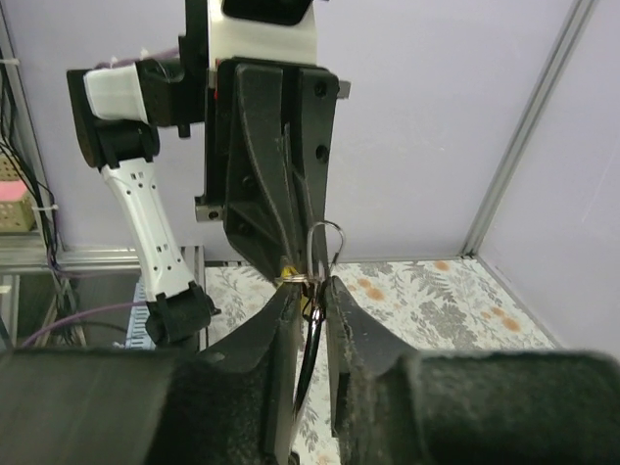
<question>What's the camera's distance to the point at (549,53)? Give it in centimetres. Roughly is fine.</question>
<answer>Roughly 81 cm.</answer>
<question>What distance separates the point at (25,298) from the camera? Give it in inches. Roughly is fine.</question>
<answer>It's 40 in away.</answer>
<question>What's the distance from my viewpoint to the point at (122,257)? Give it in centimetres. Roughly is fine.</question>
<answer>Roughly 82 cm.</answer>
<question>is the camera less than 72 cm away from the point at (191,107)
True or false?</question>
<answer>True.</answer>
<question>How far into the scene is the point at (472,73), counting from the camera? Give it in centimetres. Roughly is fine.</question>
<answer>80 cm.</answer>
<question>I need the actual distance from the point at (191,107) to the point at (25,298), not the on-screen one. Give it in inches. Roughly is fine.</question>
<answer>Around 40 in, point to point.</answer>
